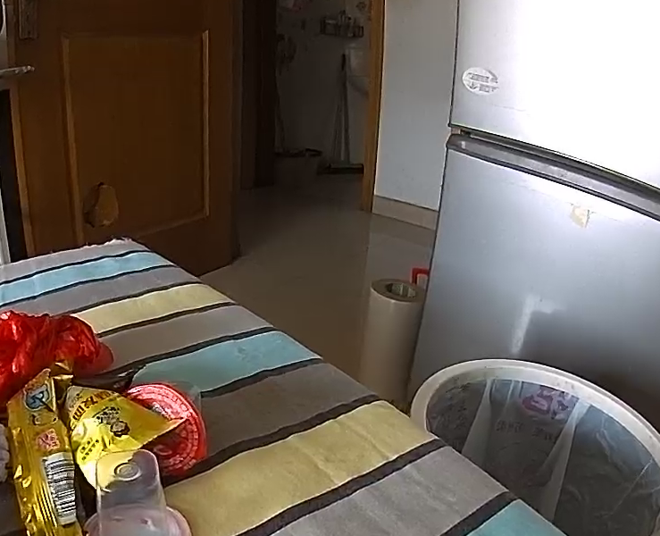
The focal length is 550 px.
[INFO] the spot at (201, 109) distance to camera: 164.4 centimetres
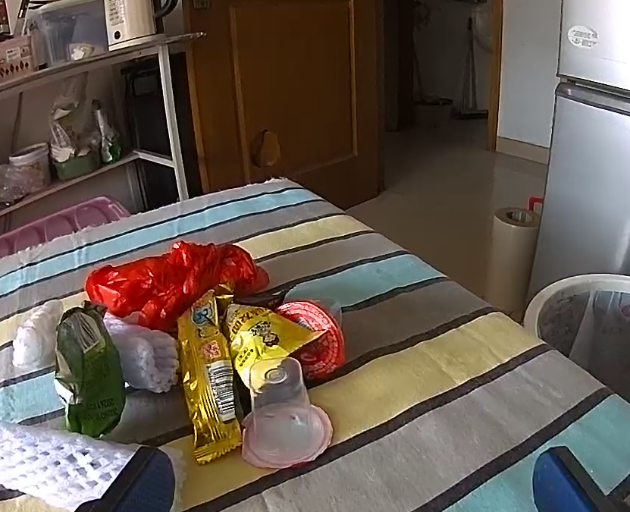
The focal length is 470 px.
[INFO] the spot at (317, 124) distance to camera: 160.4 centimetres
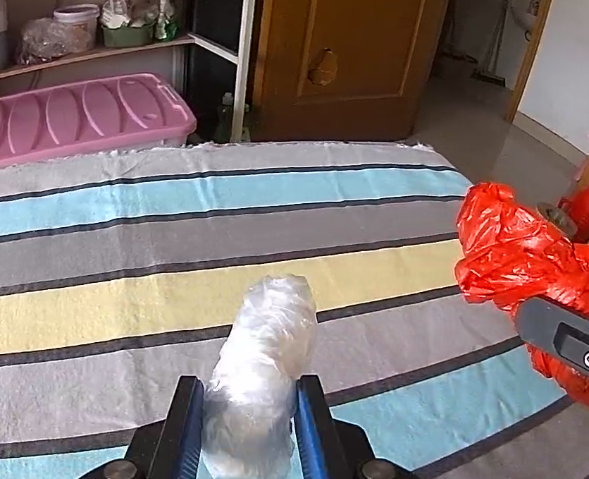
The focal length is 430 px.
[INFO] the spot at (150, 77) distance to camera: 102.9 centimetres
